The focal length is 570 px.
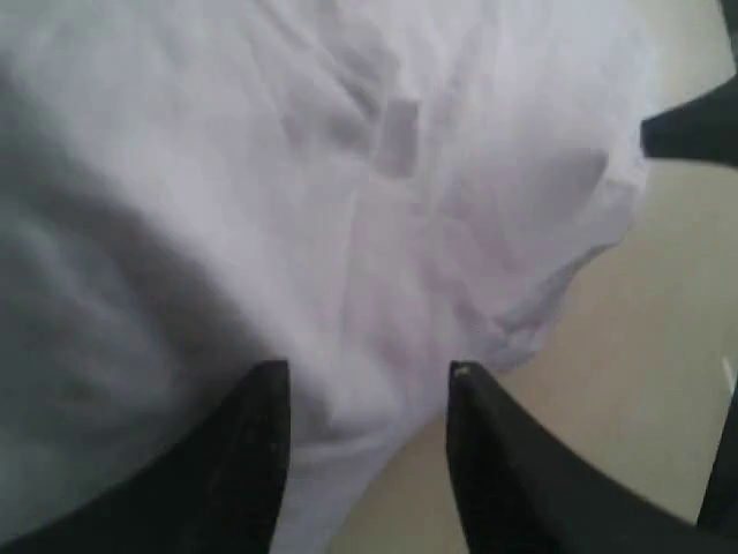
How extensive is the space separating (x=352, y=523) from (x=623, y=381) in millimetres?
254

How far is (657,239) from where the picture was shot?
459mm

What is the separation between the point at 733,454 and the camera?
50.7 centimetres

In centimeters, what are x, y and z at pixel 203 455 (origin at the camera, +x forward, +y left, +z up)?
(8.0, 2.3, -2.9)

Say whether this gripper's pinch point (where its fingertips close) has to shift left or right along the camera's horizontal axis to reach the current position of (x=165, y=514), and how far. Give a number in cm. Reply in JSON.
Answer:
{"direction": "left", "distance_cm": 2.5}

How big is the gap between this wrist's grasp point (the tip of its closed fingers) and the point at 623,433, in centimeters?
30.3

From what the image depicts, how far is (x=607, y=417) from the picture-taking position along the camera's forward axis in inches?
13.71

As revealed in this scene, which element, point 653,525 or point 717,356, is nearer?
point 653,525

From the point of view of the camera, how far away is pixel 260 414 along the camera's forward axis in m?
0.093

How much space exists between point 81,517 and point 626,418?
0.373m

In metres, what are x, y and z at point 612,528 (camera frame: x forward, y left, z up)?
(0.063, -0.027, -0.030)

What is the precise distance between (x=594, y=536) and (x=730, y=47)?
0.884 meters

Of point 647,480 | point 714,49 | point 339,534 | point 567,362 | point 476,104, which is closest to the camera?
point 339,534

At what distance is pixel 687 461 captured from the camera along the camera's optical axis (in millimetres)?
449

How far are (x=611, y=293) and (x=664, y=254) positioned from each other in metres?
0.124

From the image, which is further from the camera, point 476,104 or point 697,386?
point 697,386

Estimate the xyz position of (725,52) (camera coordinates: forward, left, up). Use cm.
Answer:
(72.8, -45.6, 25.3)

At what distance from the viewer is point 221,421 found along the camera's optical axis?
8.9cm

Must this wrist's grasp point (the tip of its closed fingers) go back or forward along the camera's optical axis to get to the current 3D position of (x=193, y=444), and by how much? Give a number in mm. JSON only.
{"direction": "back", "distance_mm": 36}

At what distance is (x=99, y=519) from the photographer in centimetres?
6.4

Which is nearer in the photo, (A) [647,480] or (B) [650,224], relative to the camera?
(A) [647,480]

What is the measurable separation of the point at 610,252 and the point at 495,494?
1.093 ft

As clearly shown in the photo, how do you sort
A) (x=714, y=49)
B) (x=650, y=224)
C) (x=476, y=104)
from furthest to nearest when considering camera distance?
(x=714, y=49)
(x=650, y=224)
(x=476, y=104)

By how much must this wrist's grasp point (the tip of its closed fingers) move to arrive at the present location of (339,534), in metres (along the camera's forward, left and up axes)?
(0.063, 0.010, -0.059)

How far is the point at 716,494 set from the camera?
48.1 centimetres

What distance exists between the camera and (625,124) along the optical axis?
0.405m

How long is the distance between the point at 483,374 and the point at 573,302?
0.820 ft
